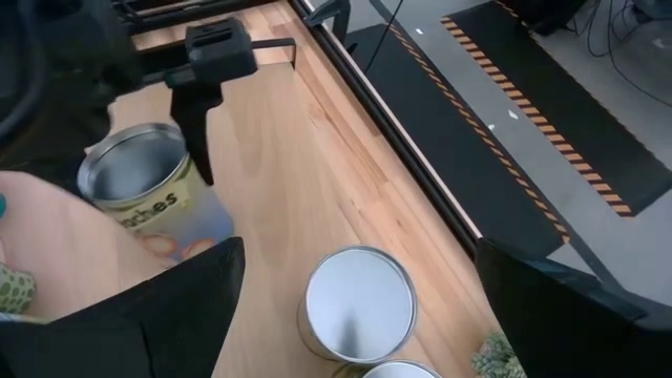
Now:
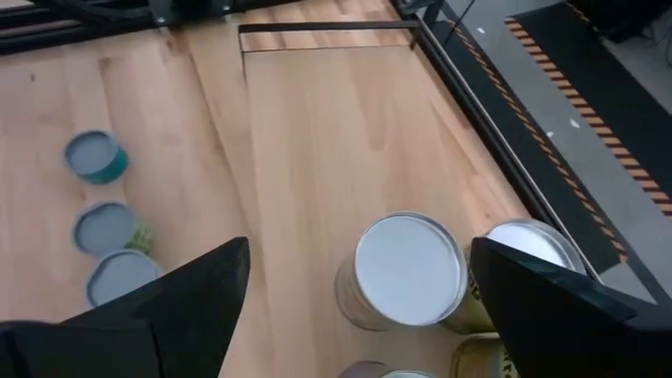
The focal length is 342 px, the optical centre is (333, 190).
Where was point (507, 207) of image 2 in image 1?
[417, 209]
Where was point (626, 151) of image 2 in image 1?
[561, 137]
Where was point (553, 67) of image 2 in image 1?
[489, 63]
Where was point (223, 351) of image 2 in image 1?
on the gripper
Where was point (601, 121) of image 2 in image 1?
[536, 111]
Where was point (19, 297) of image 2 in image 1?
out of view
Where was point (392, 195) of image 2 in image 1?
[265, 222]
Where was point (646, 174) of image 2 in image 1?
[580, 158]
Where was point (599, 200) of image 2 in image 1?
[540, 187]
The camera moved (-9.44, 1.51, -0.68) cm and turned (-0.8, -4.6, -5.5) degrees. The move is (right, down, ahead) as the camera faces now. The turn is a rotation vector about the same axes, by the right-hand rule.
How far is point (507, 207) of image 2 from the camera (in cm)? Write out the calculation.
Match in image 1: (417, 209)
Lens distortion: small
Corrected for the turn = (417, 209) rotated by (0.8, 4.6, 5.5) degrees = (445, 214)
Disparity in x = 445 − 507 = -62 px
Pixels from centre = 445 − 333 = 112 px
Depth = (focal length × move right − pixels from centre × move ahead) ÷ disparity = (342 × (-9.44) − 112 × (-0.68)) ÷ (-62) = (-3228.48 − (-76.16)) ÷ (-62) = -3152.32 ÷ (-62) = 50.8 cm
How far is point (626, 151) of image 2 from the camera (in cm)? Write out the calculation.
Match in image 1: (561, 137)
Lens distortion: small
Corrected for the turn = (561, 137) rotated by (0.8, 4.6, 5.5) degrees = (608, 154)
Disparity in x = 608 − 626 = -18 px
Pixels from centre = 608 − 333 = 275 px
Depth = (focal length × move right − pixels from centre × move ahead) ÷ disparity = (342 × (-9.44) − 275 × (-0.68)) ÷ (-18) = (-3228.48 − (-187)) ÷ (-18) = -3041.48 ÷ (-18) = 169.0 cm
